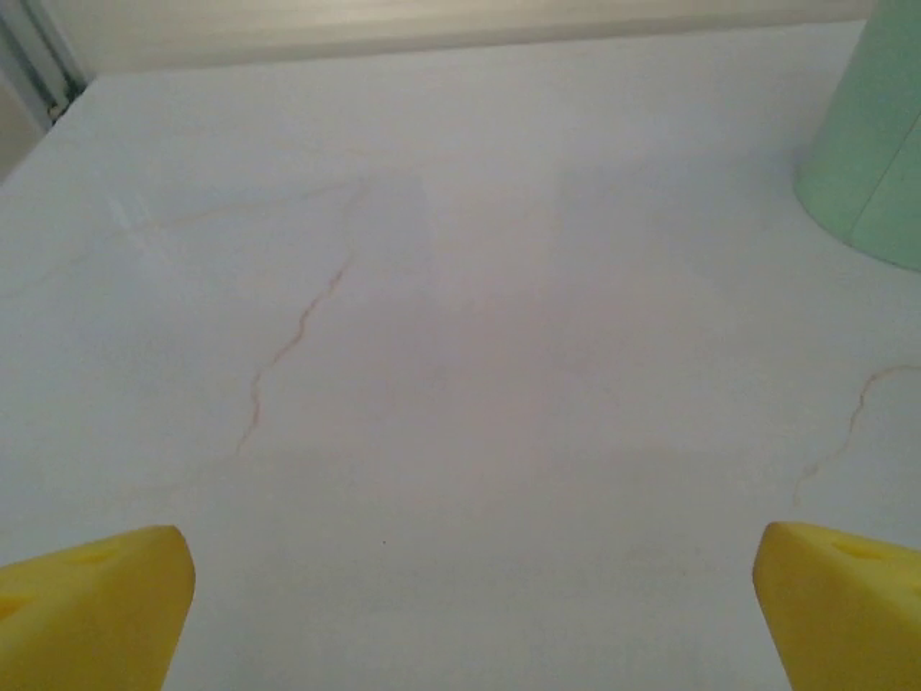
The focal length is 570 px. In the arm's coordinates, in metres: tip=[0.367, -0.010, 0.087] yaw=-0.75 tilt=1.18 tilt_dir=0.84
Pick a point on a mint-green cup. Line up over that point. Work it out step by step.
Mint-green cup: pixel (871, 160)
Spot straight below the gripper: (482, 662)
Gap right in the image ≈ 0.158 m
Gap up in the image ≈ 0.164 m
Image right, in the arm's axes = (cos(yaw), sin(yaw)) = (cos(-0.75), sin(-0.75)) = (0.732, -0.682)
Image up, in the arm's axes = (-sin(yaw), cos(yaw)) = (0.682, 0.732)
Move = gap right · image right + gap up · image up = 0.158 · (0.732, -0.682) + 0.164 · (0.682, 0.732) = (0.228, 0.012) m
Target = tip + move = (0.367, -0.010) + (0.228, 0.012) = (0.595, 0.002) m
Length of the move = √(0.228² + 0.012²) = 0.228 m
Lined up to begin with (within 0.02 m)? 0.228 ≥ 0.02, so no
